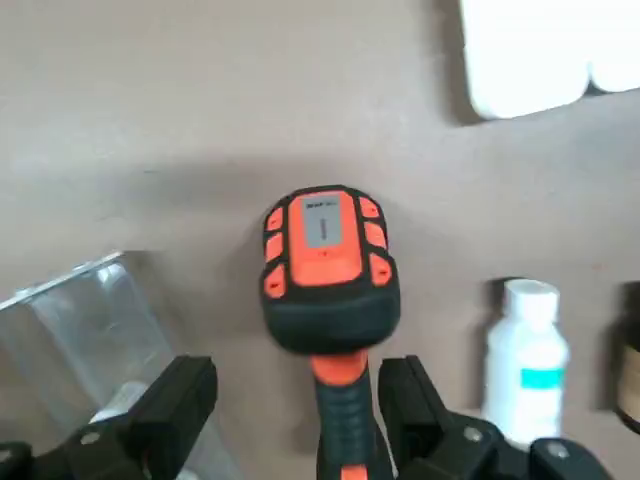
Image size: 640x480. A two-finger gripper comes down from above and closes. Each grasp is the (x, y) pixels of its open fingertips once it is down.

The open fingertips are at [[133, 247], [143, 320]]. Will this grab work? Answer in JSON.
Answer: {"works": false, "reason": "misses"}

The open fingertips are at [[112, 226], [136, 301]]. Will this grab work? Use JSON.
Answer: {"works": false, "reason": "misses"}

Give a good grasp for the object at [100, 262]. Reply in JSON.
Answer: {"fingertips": [[54, 258], [75, 293]]}

